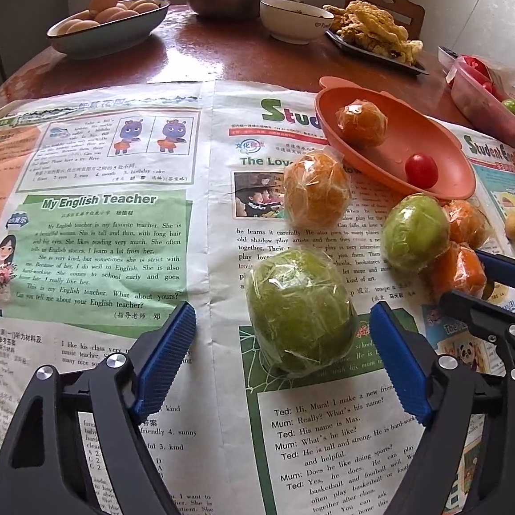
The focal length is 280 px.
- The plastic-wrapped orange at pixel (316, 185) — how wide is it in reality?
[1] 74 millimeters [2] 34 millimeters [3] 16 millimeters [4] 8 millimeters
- [2]
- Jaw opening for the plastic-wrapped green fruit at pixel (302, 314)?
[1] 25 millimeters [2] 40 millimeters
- [2]
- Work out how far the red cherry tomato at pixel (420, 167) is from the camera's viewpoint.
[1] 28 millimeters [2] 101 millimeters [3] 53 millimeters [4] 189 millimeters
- [4]
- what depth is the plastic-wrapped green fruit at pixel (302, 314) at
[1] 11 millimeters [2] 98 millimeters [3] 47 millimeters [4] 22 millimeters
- [2]
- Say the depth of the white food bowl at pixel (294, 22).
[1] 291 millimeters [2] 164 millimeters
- [1]
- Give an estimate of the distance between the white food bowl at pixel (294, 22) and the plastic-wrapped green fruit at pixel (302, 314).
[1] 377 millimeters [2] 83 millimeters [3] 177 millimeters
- [1]
